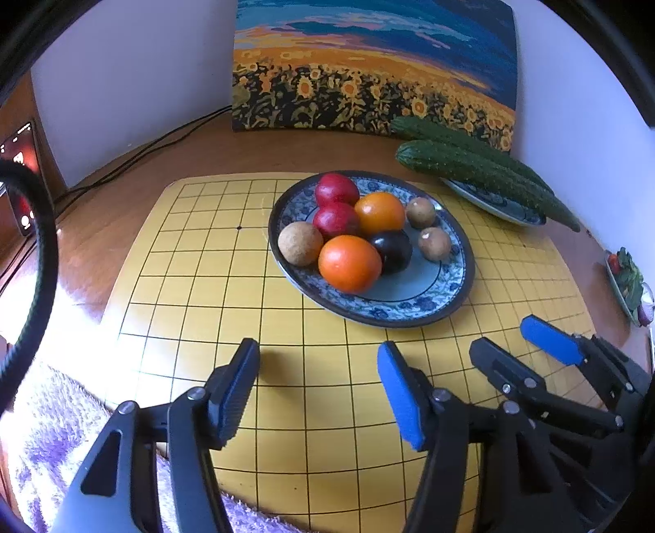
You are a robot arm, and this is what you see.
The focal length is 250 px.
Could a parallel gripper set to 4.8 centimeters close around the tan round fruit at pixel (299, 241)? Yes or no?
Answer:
Yes.
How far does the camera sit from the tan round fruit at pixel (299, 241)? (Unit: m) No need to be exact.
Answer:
0.14 meters.
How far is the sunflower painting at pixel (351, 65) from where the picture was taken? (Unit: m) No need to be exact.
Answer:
0.26 meters.
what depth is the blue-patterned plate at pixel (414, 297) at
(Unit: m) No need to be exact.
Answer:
0.15 meters.
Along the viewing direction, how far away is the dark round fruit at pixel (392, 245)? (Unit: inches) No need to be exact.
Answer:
6 inches.
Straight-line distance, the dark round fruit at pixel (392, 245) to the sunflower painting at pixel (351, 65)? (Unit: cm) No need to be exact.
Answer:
30 centimeters.
